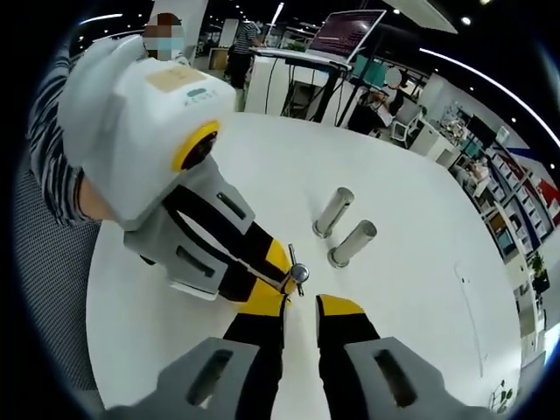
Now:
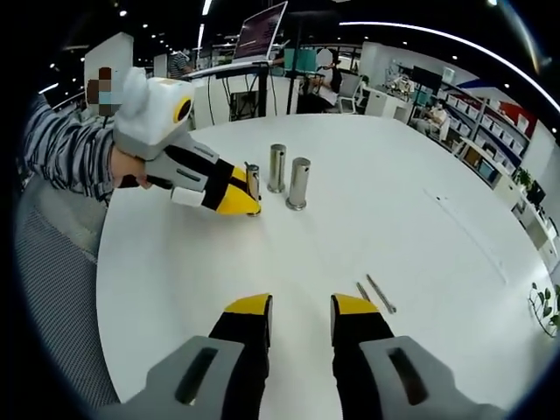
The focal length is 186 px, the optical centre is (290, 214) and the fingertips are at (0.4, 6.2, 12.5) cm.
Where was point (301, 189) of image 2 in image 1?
[352, 252]
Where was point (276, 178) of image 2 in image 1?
[327, 222]
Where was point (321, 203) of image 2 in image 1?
[363, 265]
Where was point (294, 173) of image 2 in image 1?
[355, 237]
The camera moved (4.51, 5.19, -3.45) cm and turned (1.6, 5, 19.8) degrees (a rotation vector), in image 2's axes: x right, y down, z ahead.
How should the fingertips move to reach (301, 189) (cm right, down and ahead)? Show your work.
In image 1: (352, 252)
Lens distortion: small
Without the rotation = (352, 252) rotated by (-1.6, -5, -19.8) degrees = (345, 236)
Shift in y = 236 − 189 = 47 px
Pixels from centre = 236 − 214 = 22 px
Depth = (focal length × move down − pixels from centre × move ahead) / shift = (186 × 5.19 − 22 × (-3.45)) / 47 = (965.34 − (-75.9)) / 47 = 1041.24 / 47 = 22.2 cm
Right of the camera = (x − centre x) × depth / focal length = (301 − 290) × 22.2 / 186 = 1.3 cm
Down from the camera = (y − centre y) × depth / focal length = (189 − 214) × 22.2 / 186 = -3.0 cm
From the fingertips = (right, down, depth) − fingertips = (1.3, -3.0, 22.2) − (0.4, 6.2, 12.5) = (0.9, -9.2, 9.7) cm
Is that point where the fingertips would close? no
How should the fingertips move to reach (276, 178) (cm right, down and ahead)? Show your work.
In image 1: (327, 222)
Lens distortion: small
Without the rotation = (327, 222) rotated by (-1.6, -5, -19.8) degrees = (312, 217)
Shift in y = 217 − 178 = 39 px
Pixels from centre = 217 − 214 = 3 px
Depth = (focal length × move down − pixels from centre × move ahead) / shift = (186 × 5.19 − 3 × (-3.45)) / 39 = (965.34 − (-10.35)) / 39 = 975.69 / 39 = 25.0 cm
Right of the camera = (x − centre x) × depth / focal length = (276 − 290) × 25.0 / 186 = -1.9 cm
Down from the camera = (y − centre y) × depth / focal length = (178 − 214) × 25.0 / 186 = -4.8 cm
From the fingertips = (right, down, depth) − fingertips = (-1.9, -4.8, 25.0) − (0.4, 6.2, 12.5) = (-2.3, -11.0, 12.5) cm
Is that point where the fingertips would close? no
